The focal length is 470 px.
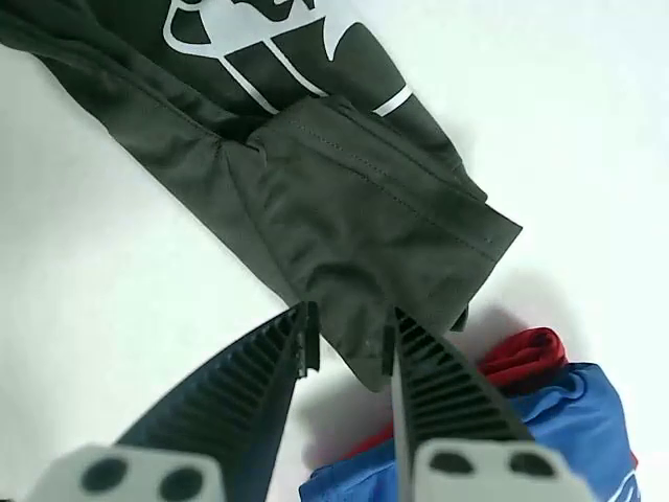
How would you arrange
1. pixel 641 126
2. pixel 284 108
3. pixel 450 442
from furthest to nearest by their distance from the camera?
pixel 641 126, pixel 284 108, pixel 450 442

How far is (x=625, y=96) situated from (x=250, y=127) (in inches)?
7.71

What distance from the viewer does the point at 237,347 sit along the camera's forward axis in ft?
0.364

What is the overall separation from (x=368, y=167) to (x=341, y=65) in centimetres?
4.7

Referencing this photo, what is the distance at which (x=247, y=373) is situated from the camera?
0.335 ft

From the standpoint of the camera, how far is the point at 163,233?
0.712 feet

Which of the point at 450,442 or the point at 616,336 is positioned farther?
the point at 616,336

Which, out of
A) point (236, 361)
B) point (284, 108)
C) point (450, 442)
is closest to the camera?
point (450, 442)

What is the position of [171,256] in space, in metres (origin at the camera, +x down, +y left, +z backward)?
(0.002, 0.081, -0.220)

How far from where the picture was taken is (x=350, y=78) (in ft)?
0.708

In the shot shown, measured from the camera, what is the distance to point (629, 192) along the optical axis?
263mm

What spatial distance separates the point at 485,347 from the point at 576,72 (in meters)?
0.152

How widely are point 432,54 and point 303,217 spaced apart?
0.098 meters

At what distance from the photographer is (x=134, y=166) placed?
0.208 meters

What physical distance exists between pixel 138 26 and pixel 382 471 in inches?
8.79

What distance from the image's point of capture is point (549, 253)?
0.854 feet

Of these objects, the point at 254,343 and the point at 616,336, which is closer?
the point at 254,343

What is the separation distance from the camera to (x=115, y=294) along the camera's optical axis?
0.219m

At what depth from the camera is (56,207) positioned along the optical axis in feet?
0.675

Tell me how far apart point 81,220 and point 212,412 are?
0.156m

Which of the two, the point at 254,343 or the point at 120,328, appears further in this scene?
the point at 120,328

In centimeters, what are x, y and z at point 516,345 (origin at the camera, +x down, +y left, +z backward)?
(5.0, -9.2, -25.1)

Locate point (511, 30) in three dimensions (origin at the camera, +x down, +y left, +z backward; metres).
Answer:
(-0.107, -0.081, -0.229)
